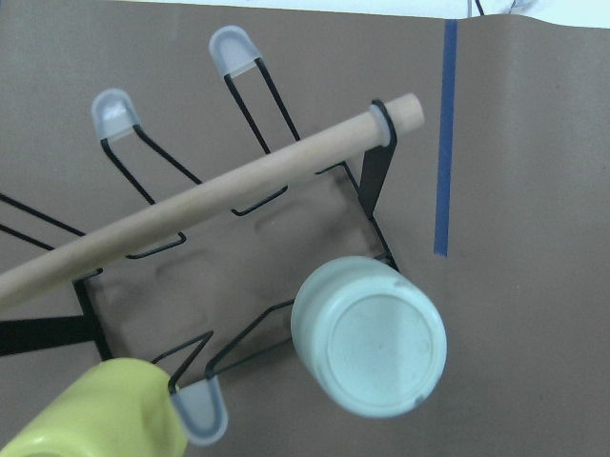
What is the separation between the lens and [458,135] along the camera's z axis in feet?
1.156

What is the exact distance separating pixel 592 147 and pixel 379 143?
0.259 m

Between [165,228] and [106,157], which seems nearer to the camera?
[165,228]

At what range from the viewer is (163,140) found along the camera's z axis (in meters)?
0.366

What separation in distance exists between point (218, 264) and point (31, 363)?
0.165 meters

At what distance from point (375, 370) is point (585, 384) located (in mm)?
225

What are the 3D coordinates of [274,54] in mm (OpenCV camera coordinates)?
(-26, -148, 372)

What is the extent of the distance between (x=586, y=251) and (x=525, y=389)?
0.113 metres

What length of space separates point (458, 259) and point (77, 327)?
284 mm

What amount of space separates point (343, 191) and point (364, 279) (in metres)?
0.168

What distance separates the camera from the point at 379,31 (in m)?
0.370

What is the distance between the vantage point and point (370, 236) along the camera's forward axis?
344 millimetres

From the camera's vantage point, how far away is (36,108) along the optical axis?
378 mm

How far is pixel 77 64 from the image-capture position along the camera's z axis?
382mm

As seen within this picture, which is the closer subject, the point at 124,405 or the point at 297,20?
the point at 124,405

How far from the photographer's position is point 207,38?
14.89 inches

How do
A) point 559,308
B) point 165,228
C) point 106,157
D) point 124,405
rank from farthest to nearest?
1. point 106,157
2. point 559,308
3. point 124,405
4. point 165,228

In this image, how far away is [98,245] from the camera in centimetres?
17.3

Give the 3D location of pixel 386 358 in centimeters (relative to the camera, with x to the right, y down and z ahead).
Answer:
(3.4, 5.3, 18.5)

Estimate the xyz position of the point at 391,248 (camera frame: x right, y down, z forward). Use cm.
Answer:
(6.6, 1.4, 34.2)

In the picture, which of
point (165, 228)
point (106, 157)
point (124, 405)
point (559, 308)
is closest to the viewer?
point (165, 228)

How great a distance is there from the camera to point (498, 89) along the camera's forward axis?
35.5 cm

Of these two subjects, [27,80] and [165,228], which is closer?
[165,228]
